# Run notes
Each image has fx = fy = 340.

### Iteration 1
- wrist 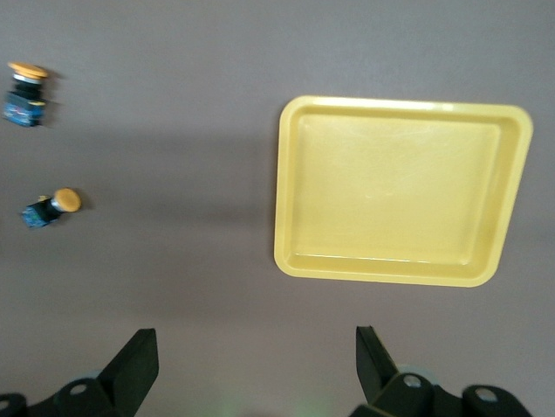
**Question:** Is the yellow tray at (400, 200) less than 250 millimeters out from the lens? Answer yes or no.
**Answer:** no

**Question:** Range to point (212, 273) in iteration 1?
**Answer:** 554 millimeters


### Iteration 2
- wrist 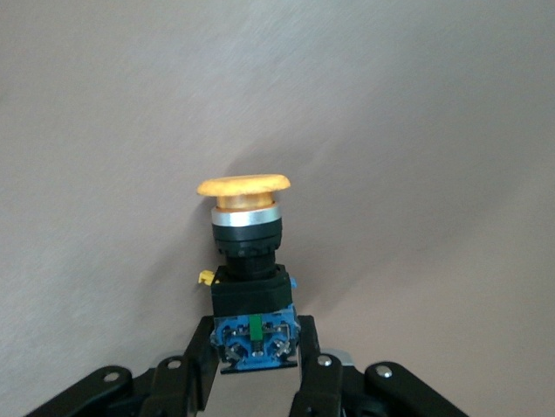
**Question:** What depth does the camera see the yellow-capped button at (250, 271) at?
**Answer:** 129 millimeters

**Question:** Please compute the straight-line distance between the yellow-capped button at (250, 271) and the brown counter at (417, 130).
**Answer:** 119 millimeters

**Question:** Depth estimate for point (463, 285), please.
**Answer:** 191 millimeters

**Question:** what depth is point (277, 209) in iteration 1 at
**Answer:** 491 millimeters

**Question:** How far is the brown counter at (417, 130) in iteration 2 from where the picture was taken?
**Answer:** 179 millimeters

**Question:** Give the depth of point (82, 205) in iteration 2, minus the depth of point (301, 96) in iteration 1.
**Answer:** -308 millimeters

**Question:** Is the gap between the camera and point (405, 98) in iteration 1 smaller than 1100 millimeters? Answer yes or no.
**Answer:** yes

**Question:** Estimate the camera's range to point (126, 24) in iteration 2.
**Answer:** 155 millimeters

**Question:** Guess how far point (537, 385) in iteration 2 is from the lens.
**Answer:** 204 millimeters

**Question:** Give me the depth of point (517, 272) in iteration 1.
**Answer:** 522 millimeters

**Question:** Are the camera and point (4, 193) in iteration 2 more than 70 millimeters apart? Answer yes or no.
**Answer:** yes

